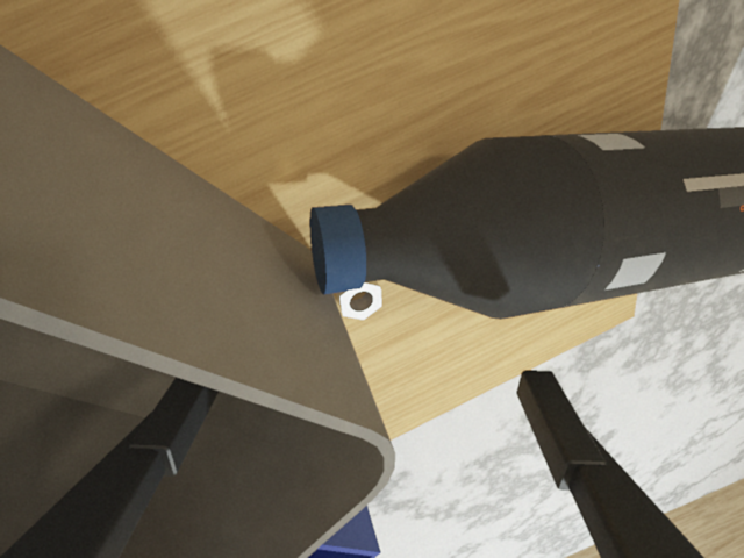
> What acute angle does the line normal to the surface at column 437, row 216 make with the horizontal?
roughly 37°
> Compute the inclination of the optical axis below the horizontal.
roughly 53°
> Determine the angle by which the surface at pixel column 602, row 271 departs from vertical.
roughly 87°
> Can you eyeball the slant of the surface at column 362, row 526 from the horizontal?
roughly 90°
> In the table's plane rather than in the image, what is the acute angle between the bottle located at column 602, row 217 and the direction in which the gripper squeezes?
roughly 0°
